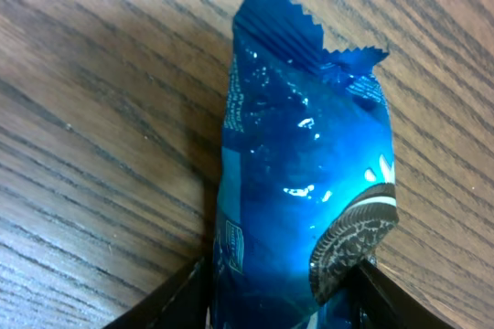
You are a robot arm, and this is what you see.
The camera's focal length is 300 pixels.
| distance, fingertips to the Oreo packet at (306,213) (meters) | 0.038 |
